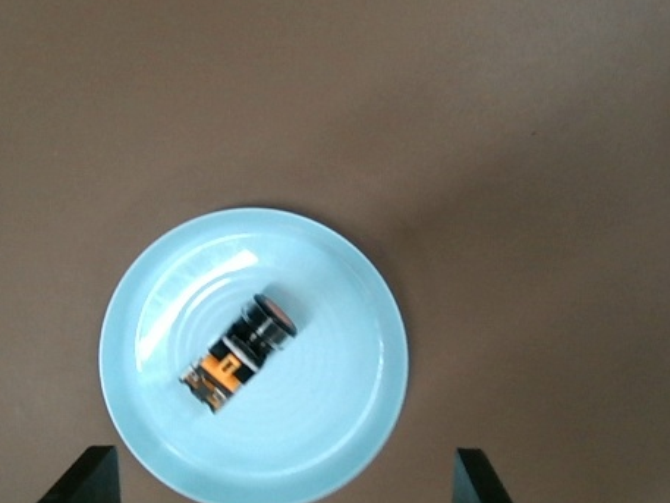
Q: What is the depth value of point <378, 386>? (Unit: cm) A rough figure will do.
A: around 35 centimetres
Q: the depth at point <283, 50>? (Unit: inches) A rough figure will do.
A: around 14 inches
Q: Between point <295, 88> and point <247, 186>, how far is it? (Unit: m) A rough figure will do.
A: around 0.07 metres
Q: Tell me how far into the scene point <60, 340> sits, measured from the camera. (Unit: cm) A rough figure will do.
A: around 35 centimetres
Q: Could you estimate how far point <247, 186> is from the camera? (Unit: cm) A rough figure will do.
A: around 35 centimetres
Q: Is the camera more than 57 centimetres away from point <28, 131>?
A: no
